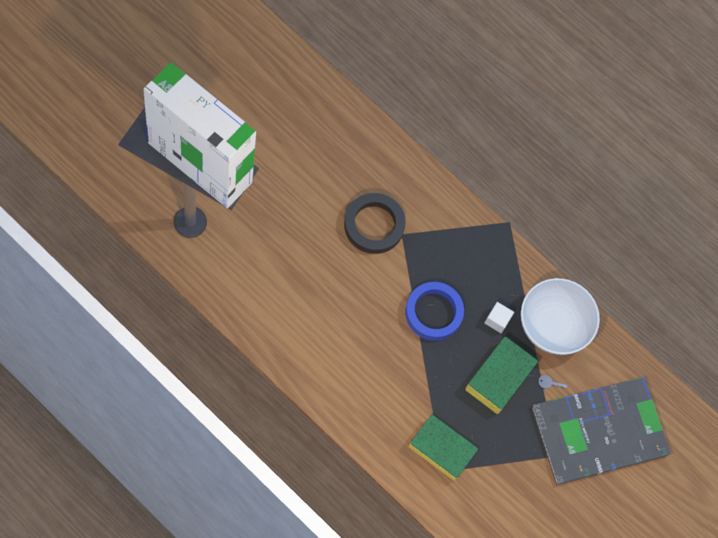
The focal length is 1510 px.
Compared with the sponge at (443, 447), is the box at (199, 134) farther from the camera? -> no
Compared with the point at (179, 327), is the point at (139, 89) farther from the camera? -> no
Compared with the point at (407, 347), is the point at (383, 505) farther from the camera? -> yes
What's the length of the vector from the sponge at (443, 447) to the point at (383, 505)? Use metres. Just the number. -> 0.86
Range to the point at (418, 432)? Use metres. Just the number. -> 2.65
